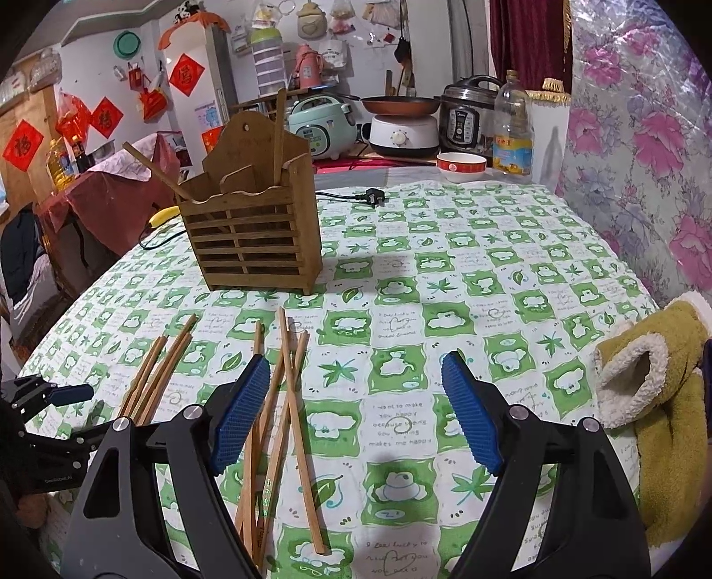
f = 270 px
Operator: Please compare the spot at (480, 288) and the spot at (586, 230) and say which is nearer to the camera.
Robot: The spot at (480, 288) is the nearer one.
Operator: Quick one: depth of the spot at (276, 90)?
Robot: It's 164.6 centimetres away.
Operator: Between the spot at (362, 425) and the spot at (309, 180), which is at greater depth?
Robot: The spot at (309, 180) sits farther back.
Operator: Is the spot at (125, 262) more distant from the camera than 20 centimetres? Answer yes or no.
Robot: Yes
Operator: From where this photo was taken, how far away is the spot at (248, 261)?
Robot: Around 27.8 centimetres.
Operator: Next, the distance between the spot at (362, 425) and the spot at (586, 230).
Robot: Somewhere around 47.1 centimetres.
